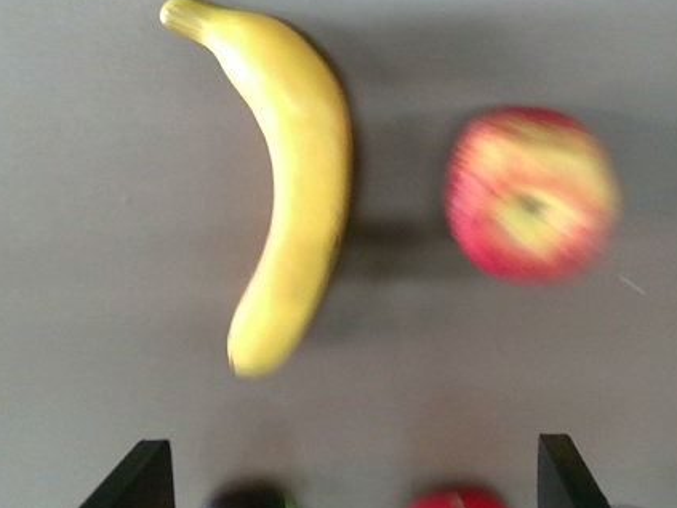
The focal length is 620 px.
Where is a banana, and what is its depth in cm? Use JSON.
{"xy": [292, 93], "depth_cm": 26.8}
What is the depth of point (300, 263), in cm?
29.7
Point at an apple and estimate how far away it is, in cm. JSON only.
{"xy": [533, 197], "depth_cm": 24.8}
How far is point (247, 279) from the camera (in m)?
0.337
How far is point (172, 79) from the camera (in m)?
0.297
